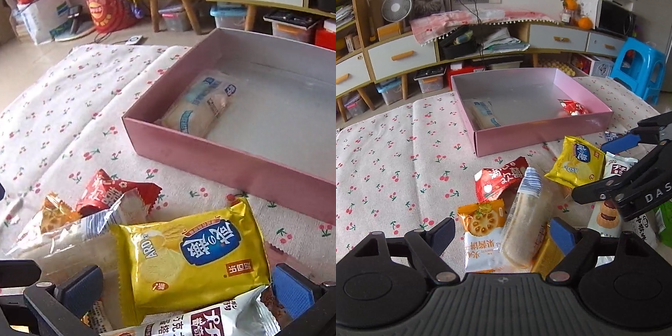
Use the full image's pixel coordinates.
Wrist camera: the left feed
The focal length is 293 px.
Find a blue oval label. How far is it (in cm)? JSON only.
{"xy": [191, 260], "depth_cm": 15.3}
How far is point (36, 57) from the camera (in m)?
1.368
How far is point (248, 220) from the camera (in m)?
0.161
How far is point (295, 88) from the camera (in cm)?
29.7
